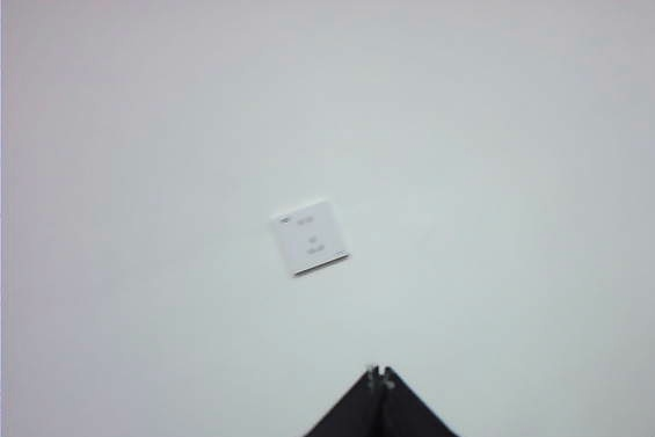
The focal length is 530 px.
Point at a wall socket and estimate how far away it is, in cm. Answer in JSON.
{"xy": [310, 238], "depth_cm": 81.2}
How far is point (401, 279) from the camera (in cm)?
83.3
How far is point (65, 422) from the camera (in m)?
0.785
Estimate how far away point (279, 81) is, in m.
0.812
